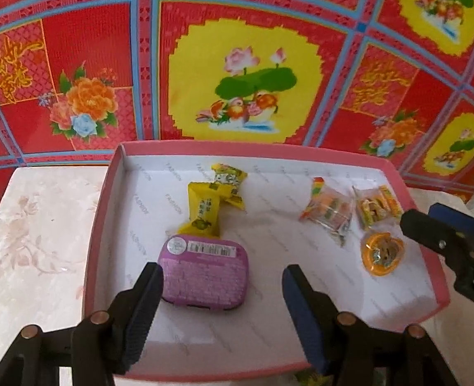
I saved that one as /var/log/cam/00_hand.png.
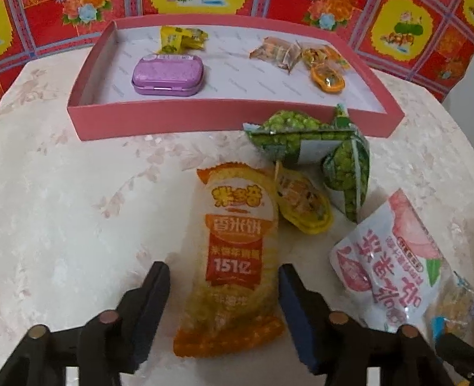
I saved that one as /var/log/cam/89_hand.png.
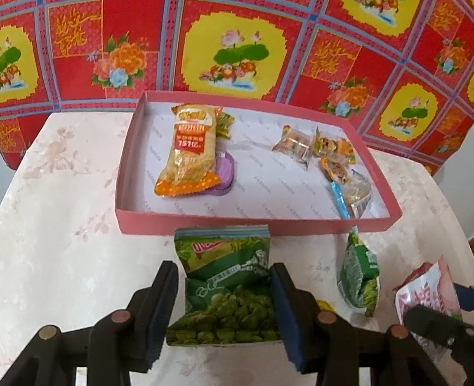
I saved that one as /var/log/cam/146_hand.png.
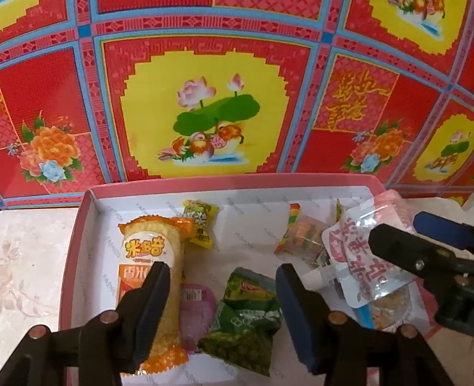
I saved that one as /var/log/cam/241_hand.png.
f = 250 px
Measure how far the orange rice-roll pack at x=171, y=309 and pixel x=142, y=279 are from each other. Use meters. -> 0.024 meters
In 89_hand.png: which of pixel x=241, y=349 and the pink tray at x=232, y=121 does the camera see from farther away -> the pink tray at x=232, y=121
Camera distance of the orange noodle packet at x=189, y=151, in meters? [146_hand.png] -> It's about 0.203 meters away.
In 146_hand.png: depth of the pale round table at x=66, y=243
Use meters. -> Around 0.163 meters.
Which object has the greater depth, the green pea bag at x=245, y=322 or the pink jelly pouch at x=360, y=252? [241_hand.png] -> The more distant is the pink jelly pouch.
